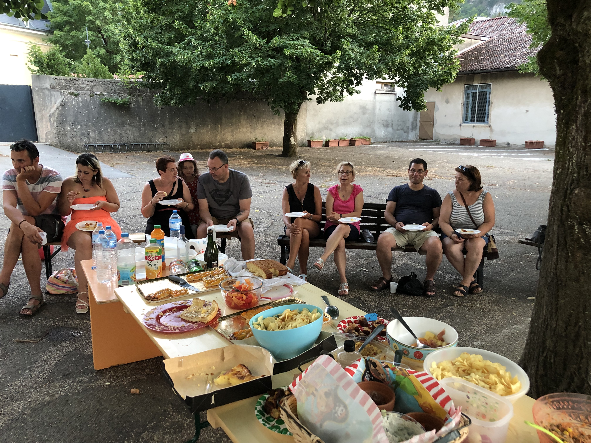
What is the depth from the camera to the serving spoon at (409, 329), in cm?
204.3
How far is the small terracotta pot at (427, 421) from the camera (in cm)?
136.3
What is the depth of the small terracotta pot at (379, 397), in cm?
149.6
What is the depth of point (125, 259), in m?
3.102
